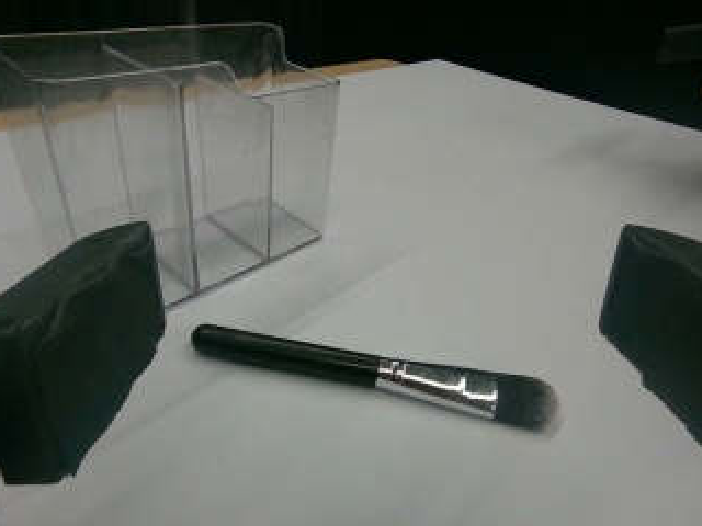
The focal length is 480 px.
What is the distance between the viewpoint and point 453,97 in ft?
1.813

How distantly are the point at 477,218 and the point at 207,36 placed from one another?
0.191 metres

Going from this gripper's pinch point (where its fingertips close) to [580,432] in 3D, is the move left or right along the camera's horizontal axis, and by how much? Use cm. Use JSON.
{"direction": "right", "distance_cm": 7.5}

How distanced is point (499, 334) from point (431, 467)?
0.081 metres

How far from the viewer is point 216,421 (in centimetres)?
16.1

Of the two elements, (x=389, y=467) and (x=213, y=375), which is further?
(x=213, y=375)

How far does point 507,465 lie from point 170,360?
128 millimetres

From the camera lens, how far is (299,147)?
0.220 m

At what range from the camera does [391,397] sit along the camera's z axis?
7.06 inches

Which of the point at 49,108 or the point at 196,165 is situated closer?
the point at 49,108

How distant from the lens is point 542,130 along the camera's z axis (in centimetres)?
48.8

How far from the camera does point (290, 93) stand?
7.88 inches

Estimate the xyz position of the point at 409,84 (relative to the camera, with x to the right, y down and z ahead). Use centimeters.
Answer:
(7.1, -21.9, 58.2)

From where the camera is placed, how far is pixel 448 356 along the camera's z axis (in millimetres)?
201

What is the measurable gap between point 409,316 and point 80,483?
14.0 centimetres

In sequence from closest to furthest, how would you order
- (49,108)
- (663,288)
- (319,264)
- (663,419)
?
1. (663,288)
2. (49,108)
3. (663,419)
4. (319,264)

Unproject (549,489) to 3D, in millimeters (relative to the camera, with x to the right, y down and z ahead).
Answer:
(65, 74, 154)

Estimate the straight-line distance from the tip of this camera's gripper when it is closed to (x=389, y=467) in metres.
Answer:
0.077

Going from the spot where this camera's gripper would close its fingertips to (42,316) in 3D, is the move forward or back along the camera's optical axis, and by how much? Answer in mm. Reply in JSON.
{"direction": "back", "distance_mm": 56}

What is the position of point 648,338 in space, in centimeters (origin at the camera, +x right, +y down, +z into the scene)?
(4.5, 1.1, 7.2)

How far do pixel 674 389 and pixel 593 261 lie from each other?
0.231 m

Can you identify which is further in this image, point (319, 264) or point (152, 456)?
point (319, 264)

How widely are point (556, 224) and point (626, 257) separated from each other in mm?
258

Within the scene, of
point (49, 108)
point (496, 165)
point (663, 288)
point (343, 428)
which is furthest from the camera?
point (496, 165)

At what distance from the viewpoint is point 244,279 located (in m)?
0.229

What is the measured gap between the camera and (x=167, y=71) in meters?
0.156

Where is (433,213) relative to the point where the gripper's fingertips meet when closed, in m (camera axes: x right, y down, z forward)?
(0.044, -0.034, 0.197)
